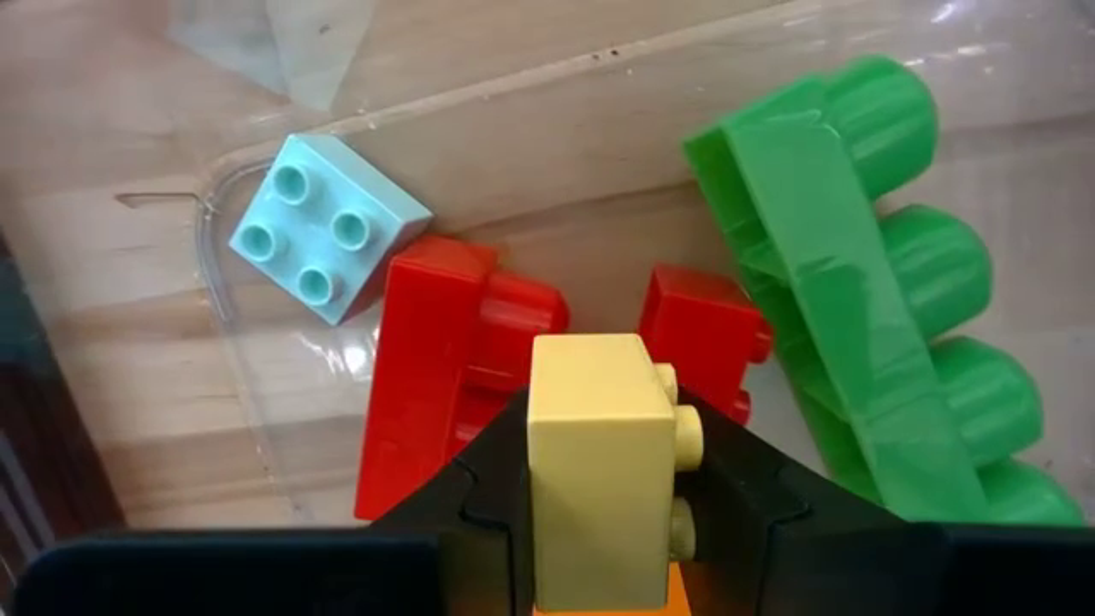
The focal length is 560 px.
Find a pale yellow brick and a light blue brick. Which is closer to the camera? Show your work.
Pale yellow brick: pixel (596, 454), depth: about 7.3 cm
Light blue brick: pixel (325, 223), depth: about 12.4 cm
Compare the depths: 7.3 < 12.4
Answer: pale yellow brick
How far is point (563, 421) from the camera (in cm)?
7.2
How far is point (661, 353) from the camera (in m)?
0.116
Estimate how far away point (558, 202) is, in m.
0.140
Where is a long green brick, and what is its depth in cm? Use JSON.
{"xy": [864, 283], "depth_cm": 10.2}
